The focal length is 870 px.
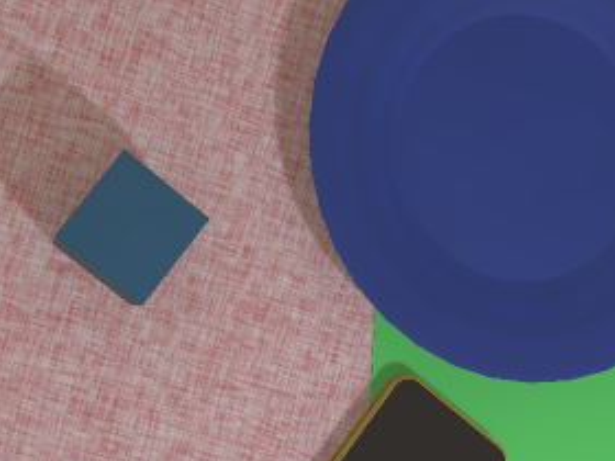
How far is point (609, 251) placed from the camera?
1.553 ft

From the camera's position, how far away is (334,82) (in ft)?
1.387

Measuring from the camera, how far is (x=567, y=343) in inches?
17.76

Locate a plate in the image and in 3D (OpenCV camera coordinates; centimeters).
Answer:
(530,141), at (11.0, -4.3, 46.6)

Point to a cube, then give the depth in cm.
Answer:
(130, 229), 35.7 cm

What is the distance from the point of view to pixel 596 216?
1.555 feet

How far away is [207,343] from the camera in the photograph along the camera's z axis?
409 millimetres

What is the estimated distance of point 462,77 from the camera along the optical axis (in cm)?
45.7
